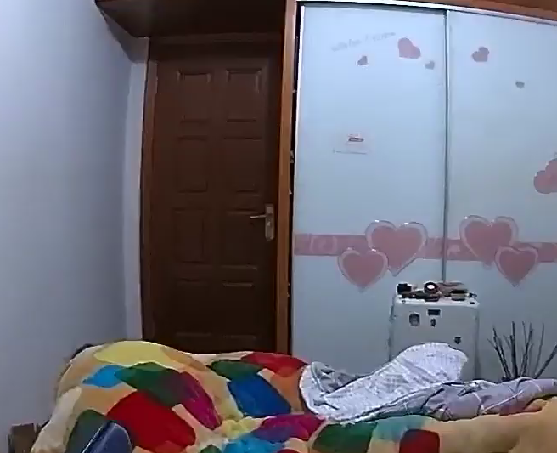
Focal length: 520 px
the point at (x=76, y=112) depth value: 237.7 cm
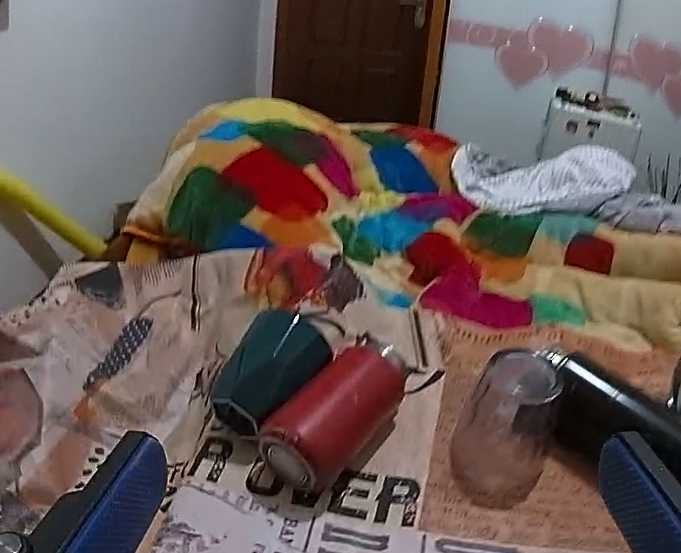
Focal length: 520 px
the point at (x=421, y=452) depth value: 36.5 cm
